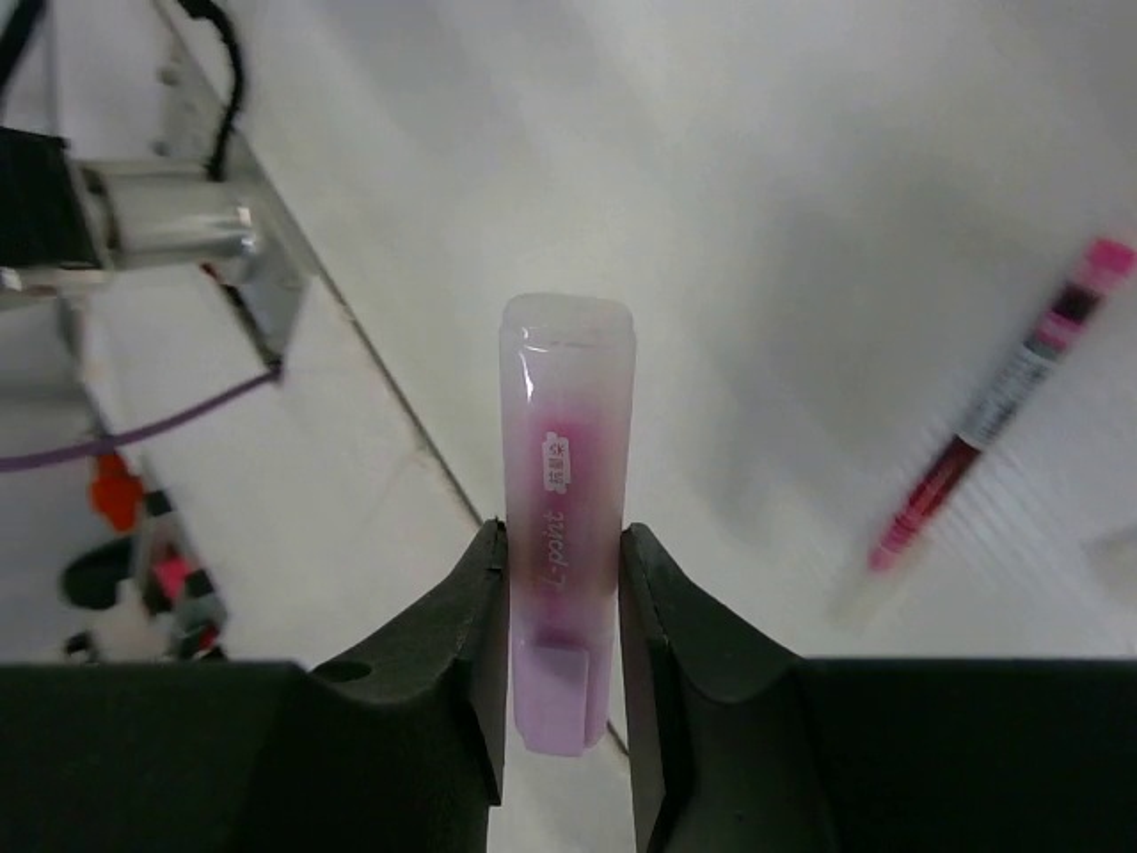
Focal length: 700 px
Query: Compare the depth of the pale pink-purple highlighter and the pink-red pen. Which is farther?
a: the pink-red pen b: the pale pink-purple highlighter
Result: a
Query: How wide is the pale pink-purple highlighter, so I know how far to open the claw?
Result: 0.9 inches
